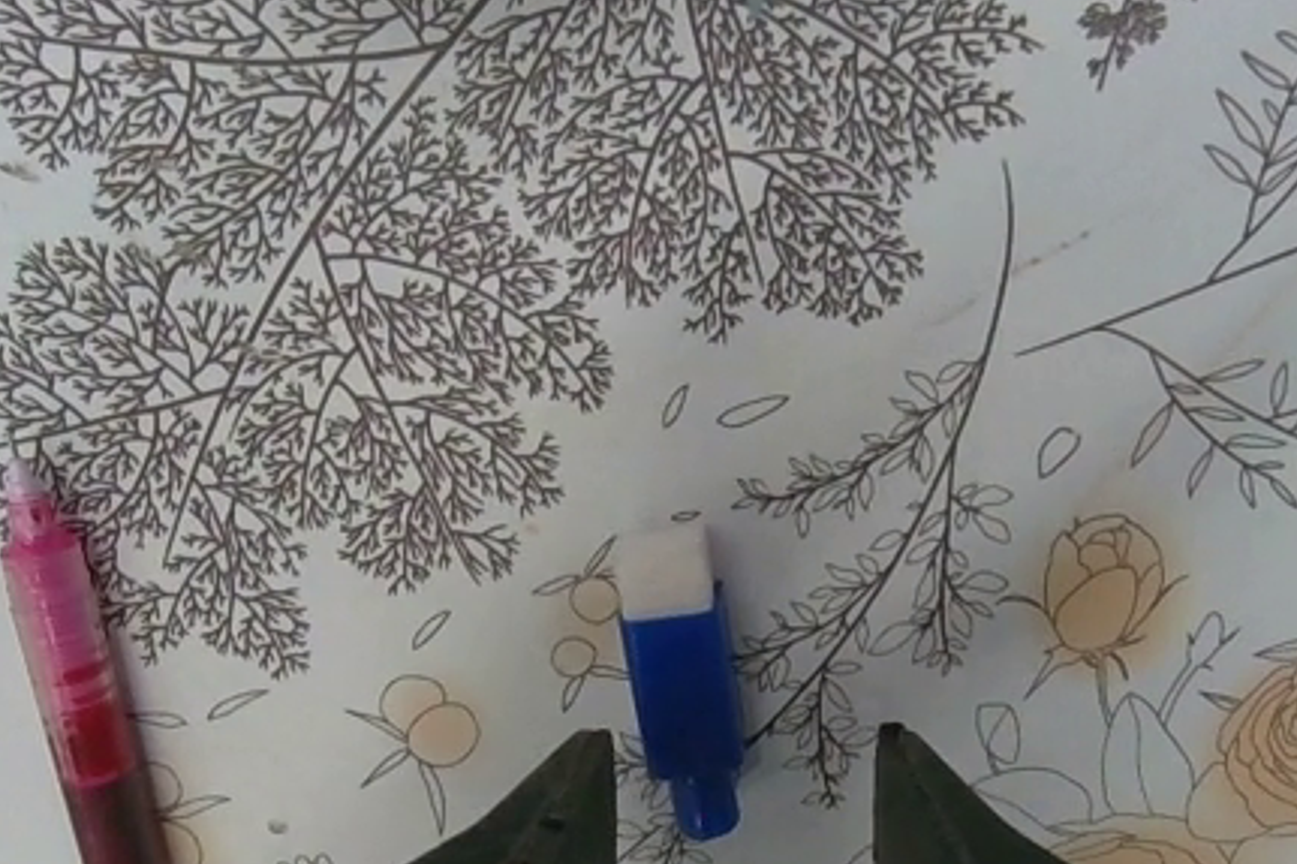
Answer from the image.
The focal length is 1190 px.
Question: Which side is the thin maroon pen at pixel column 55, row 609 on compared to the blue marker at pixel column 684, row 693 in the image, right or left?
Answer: Left

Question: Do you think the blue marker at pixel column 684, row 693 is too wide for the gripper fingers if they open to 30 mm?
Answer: No

